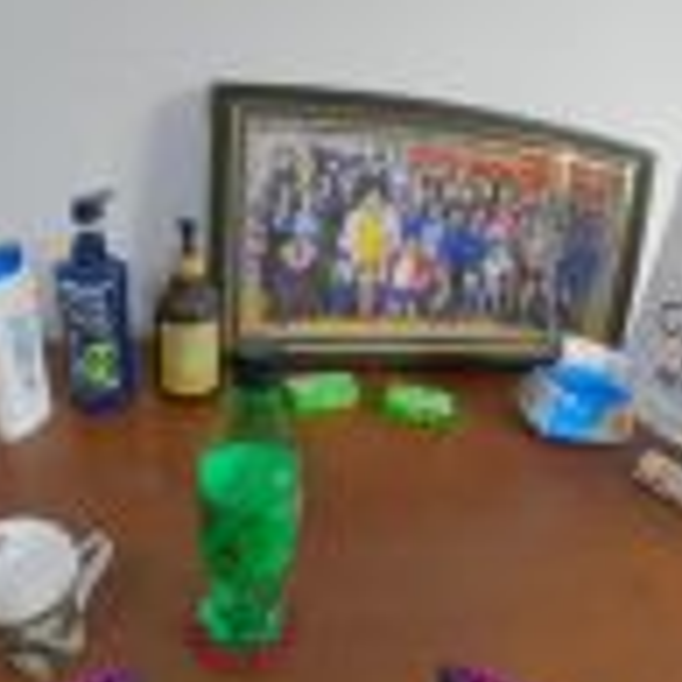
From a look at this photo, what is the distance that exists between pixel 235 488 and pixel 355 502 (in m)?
0.274

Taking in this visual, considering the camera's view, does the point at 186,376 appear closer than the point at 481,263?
Yes

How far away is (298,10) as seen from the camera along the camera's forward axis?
0.669 m

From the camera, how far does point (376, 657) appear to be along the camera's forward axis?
1.408ft

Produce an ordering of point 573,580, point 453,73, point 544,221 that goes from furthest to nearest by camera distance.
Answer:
point 544,221, point 453,73, point 573,580

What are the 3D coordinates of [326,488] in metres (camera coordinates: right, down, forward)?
(-0.013, 0.145, 0.597)

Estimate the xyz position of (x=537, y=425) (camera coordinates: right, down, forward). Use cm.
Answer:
(24.1, 9.6, 71.8)

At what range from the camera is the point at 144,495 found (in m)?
0.553

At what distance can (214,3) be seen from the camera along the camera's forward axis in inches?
25.31

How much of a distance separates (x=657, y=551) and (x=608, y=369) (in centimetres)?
23.7

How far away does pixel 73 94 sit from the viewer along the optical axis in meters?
0.650

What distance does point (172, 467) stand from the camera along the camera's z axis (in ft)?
1.950

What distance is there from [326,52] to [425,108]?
0.139m

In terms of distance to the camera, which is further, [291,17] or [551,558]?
[291,17]

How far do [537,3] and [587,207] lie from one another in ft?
0.991

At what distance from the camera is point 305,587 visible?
48.4cm

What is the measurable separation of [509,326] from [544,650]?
492mm

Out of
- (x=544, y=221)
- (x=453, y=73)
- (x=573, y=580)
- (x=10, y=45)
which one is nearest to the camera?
(x=573, y=580)

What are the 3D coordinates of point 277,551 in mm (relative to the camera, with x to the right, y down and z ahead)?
(-38, 128, 358)

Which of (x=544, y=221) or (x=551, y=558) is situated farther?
(x=544, y=221)

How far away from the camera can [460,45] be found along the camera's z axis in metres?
0.732

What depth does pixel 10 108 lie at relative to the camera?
634 millimetres

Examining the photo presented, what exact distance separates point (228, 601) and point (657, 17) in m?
0.970
